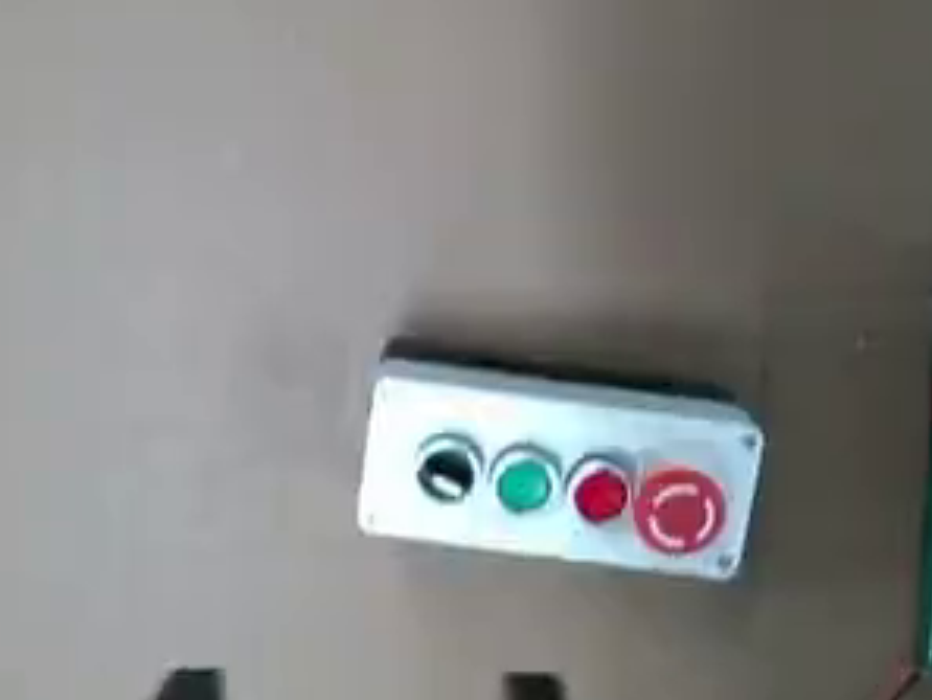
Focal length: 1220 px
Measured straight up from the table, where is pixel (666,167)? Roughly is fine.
0.00 meters
